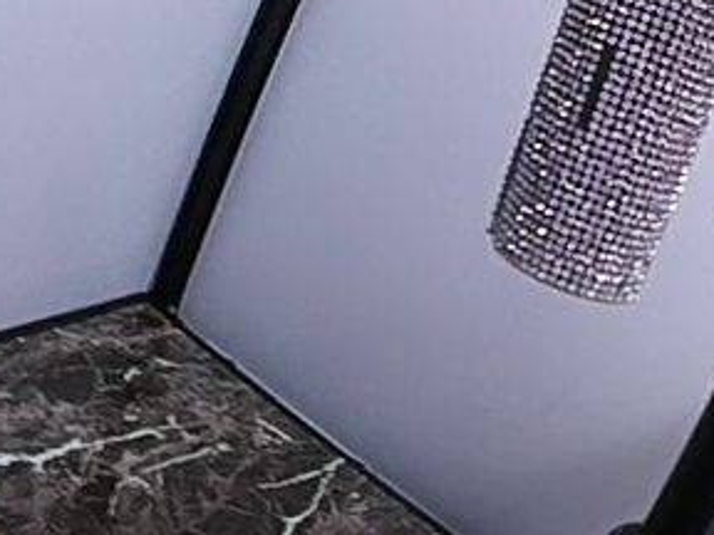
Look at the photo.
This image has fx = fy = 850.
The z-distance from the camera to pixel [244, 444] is 0.811 m.
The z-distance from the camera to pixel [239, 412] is 0.853 m.
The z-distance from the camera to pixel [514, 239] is 0.177 m.
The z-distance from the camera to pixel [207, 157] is 0.957 m.
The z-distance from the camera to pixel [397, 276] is 0.882 m.
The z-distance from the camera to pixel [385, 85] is 0.858 m.
